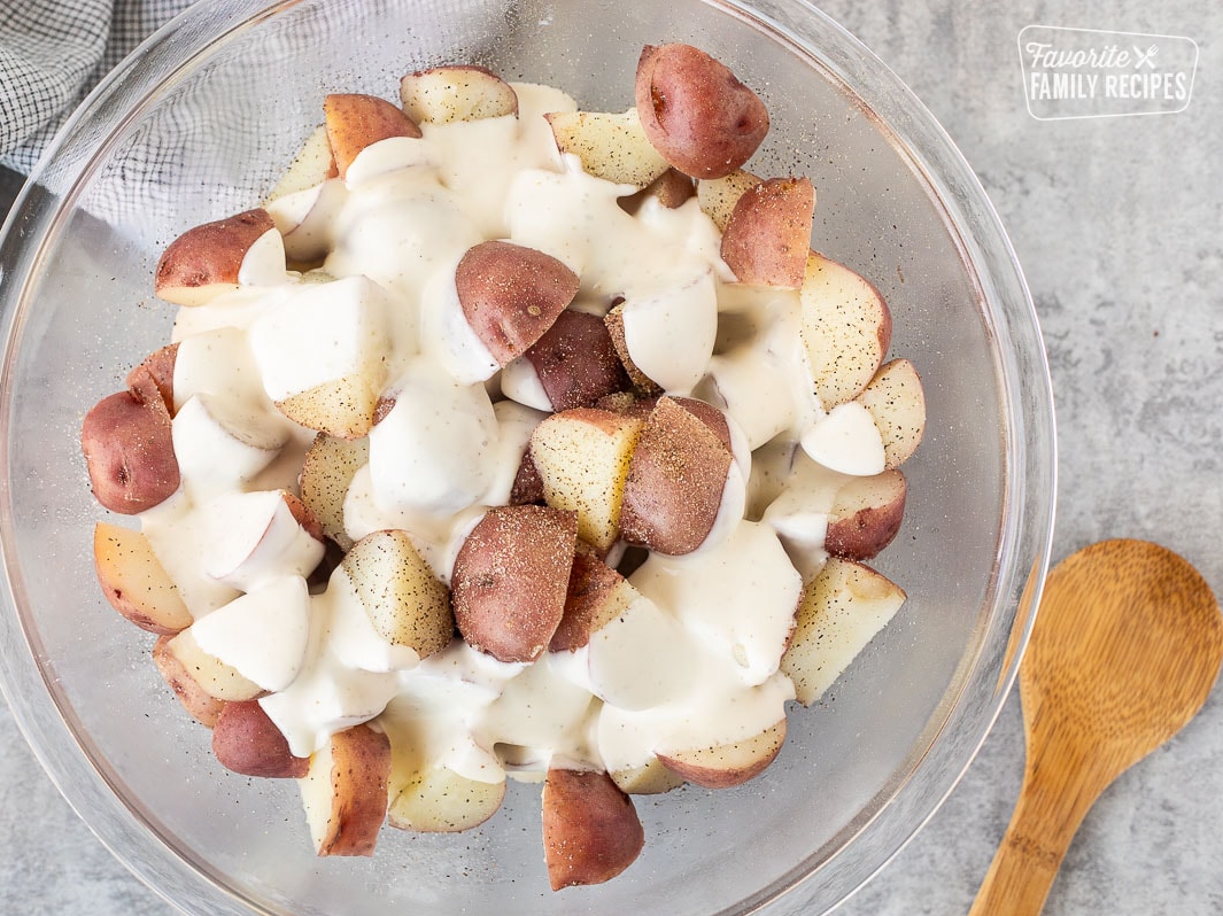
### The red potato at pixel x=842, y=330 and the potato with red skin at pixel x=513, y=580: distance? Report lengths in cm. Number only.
9.9

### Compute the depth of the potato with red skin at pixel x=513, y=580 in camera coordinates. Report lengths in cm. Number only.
36.5

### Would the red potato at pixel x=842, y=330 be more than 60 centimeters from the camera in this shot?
No.

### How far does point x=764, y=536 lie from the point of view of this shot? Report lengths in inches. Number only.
15.3

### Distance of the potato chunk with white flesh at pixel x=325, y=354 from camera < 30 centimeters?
No.

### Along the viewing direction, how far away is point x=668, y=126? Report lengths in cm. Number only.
38.3

